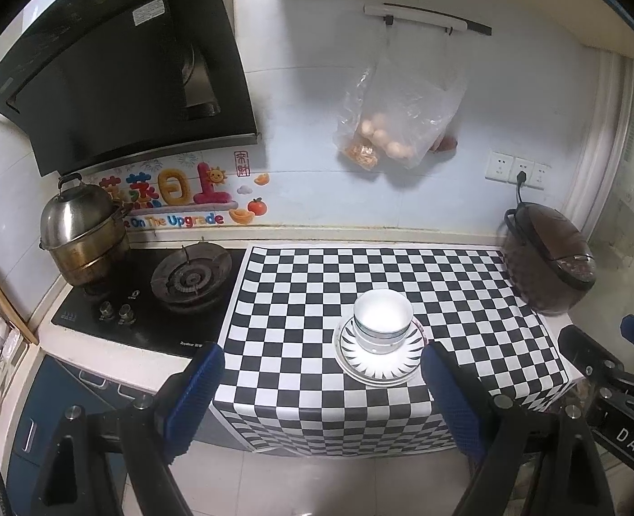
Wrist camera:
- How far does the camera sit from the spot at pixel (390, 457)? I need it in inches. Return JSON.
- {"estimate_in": 38.3}
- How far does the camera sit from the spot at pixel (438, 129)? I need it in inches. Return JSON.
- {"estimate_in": 22.7}
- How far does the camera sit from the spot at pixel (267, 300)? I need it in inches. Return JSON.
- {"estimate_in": 27.9}
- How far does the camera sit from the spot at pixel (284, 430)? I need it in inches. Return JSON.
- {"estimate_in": 20.7}
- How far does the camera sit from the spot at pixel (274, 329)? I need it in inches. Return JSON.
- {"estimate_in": 25.1}
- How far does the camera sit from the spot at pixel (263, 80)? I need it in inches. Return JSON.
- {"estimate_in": 23.7}
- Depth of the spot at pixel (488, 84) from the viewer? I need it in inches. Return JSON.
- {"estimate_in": 21.2}
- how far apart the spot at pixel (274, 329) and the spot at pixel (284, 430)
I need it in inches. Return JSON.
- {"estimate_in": 9.5}
